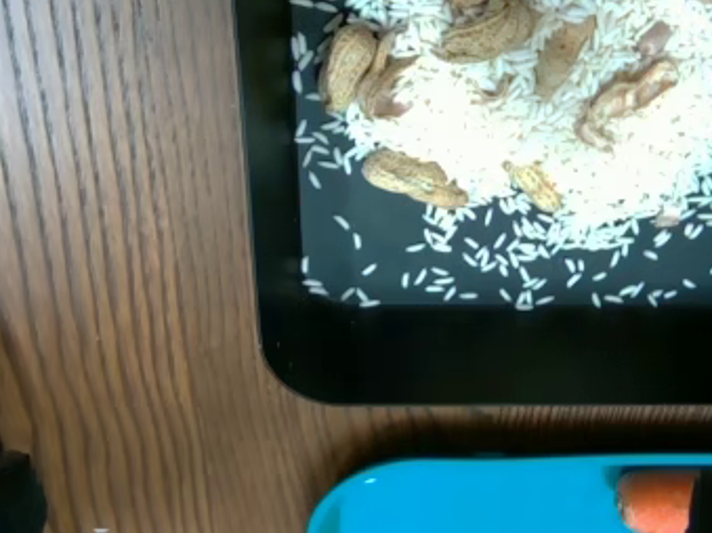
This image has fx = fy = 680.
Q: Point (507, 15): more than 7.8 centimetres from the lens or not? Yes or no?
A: Yes
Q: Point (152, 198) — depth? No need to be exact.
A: 23 centimetres
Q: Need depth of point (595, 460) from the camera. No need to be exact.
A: 27 centimetres
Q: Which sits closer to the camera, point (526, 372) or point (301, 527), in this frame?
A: Point (526, 372)
